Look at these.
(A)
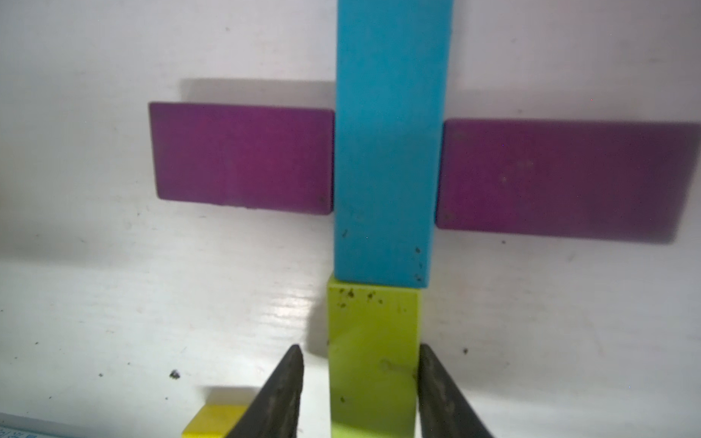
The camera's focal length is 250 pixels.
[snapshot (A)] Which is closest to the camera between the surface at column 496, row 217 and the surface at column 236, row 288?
the surface at column 496, row 217
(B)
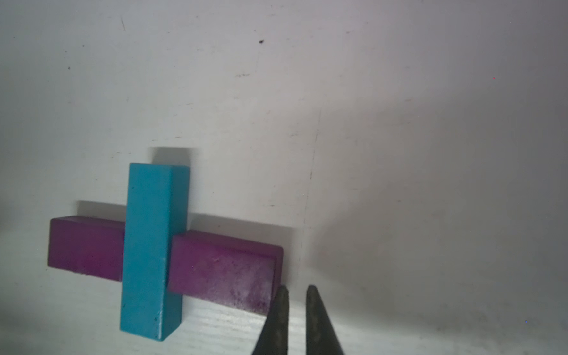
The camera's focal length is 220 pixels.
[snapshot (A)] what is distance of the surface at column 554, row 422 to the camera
3.5 inches
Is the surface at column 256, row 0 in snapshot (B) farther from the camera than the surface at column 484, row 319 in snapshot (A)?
yes
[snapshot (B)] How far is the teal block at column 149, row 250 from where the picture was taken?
4.9 inches
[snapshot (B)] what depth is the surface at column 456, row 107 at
3.8 inches
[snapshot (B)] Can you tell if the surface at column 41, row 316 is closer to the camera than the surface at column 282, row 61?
no
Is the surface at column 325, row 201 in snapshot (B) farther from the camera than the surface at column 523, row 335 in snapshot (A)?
yes
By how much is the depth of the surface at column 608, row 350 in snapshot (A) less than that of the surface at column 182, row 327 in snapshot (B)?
2.1 inches
